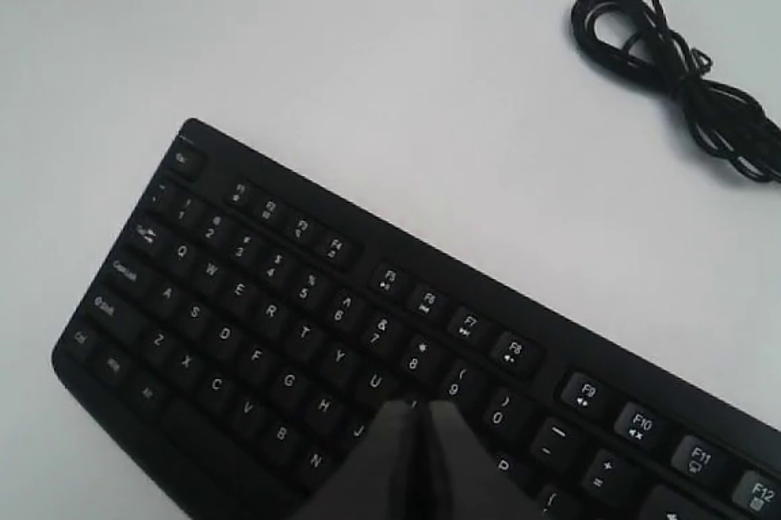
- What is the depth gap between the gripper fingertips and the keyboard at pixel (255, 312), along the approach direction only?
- 0.163 metres
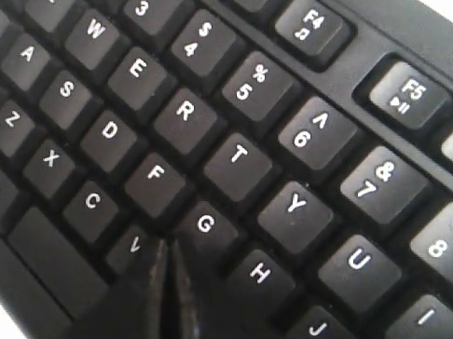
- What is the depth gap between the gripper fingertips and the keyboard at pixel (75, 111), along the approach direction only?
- 0.036 metres
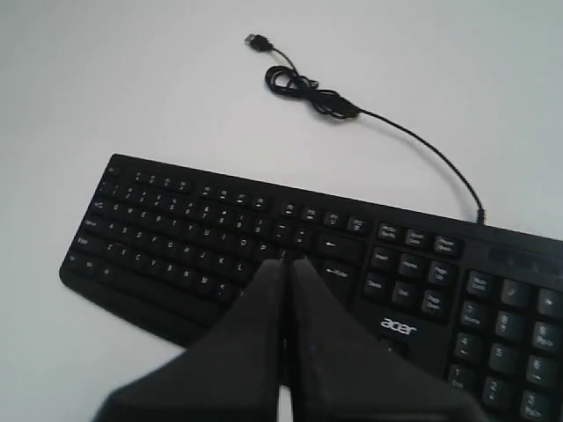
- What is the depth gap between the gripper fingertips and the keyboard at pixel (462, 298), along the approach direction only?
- 0.133 metres
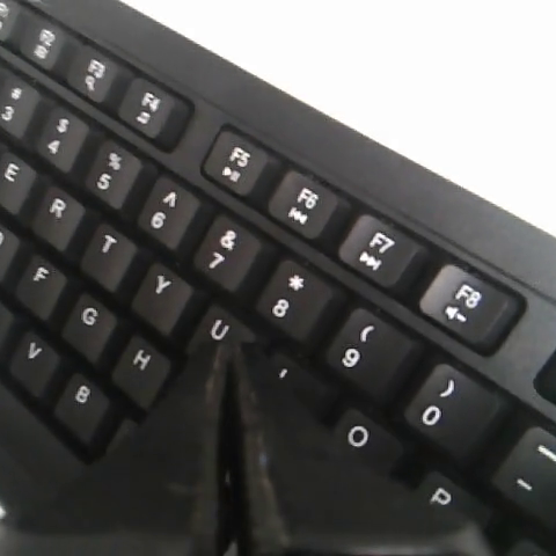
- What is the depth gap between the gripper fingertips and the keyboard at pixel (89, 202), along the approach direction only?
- 0.051 metres
